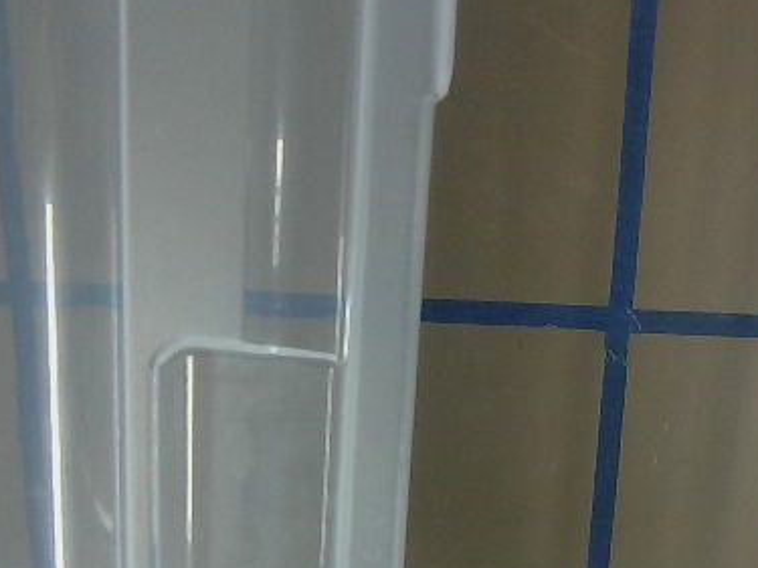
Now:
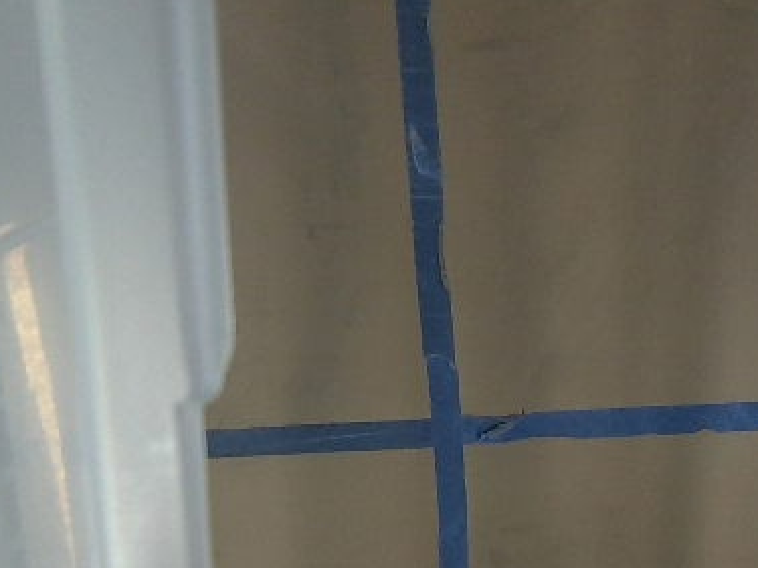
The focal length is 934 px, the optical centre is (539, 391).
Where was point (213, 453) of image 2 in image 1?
out of view
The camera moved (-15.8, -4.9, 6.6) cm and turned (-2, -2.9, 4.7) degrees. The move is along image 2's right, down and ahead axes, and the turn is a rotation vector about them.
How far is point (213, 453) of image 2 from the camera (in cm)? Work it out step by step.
In image 1: out of view, so can't triangulate
Depth by eye ~ 31.0 cm
